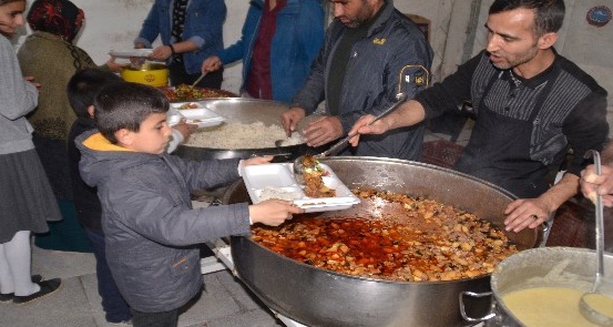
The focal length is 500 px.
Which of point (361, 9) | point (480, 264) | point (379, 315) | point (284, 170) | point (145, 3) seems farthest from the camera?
point (145, 3)

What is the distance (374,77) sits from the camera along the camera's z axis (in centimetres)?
311

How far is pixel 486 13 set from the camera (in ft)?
26.9

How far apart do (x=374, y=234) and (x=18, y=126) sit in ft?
7.66

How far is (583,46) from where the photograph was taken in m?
6.64

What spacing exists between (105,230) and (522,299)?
5.49 ft

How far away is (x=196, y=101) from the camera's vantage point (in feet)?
11.8

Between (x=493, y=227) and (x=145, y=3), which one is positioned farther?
(x=145, y=3)

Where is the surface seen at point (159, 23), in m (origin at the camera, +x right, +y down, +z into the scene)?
(-1.59, -1.51, 5.44)

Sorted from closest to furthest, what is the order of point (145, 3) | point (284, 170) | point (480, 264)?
point (480, 264) → point (284, 170) → point (145, 3)

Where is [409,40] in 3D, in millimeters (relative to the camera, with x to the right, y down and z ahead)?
(619, -738, 3018)

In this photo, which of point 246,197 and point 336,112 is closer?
point 246,197

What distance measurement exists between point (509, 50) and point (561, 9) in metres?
0.29

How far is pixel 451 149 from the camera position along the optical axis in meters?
4.32

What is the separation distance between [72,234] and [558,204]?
138 inches

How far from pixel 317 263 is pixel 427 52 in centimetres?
170

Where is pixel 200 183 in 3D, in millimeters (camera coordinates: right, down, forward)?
(-495, 93, 2326)

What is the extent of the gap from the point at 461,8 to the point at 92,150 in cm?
798

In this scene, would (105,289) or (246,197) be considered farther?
(105,289)

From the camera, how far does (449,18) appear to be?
9065 millimetres

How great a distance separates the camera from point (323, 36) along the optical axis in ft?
14.2

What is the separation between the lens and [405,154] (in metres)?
3.22

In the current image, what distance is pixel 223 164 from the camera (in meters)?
2.39
